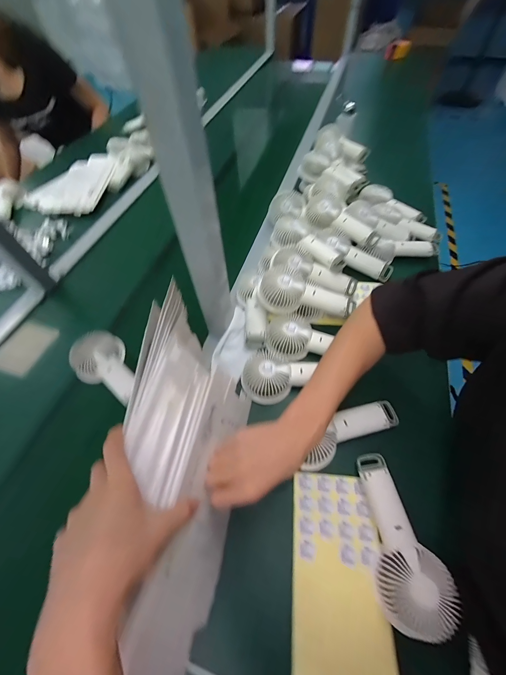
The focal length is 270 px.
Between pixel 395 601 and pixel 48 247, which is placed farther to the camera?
pixel 48 247

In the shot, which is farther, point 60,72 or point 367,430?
point 60,72

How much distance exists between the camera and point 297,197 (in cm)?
66.6

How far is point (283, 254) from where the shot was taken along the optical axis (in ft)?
1.860

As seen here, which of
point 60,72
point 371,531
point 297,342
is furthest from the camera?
point 60,72

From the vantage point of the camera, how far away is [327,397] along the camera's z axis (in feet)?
1.161

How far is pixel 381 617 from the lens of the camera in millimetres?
318

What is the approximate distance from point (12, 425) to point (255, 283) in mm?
732

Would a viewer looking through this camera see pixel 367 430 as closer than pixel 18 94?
Yes

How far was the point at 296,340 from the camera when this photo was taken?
0.479m

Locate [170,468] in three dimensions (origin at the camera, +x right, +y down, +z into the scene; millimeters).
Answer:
(-84, 133, 279)

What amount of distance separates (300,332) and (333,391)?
0.495 ft

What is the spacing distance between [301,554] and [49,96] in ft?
5.227

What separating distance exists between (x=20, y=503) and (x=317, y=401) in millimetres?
709

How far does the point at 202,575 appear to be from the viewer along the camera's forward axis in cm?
30.9

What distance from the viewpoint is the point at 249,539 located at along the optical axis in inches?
19.48

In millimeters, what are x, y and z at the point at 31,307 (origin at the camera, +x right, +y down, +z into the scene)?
(-492, -69, 600)

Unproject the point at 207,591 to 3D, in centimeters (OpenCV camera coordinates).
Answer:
(-5.2, 29.0, 31.5)

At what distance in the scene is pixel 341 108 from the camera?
818 mm

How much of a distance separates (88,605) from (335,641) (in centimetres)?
29.0

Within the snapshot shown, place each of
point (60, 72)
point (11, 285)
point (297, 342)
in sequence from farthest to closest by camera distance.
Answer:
point (60, 72)
point (11, 285)
point (297, 342)

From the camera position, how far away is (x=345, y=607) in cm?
32.3

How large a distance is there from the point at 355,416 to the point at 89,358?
46.2 cm
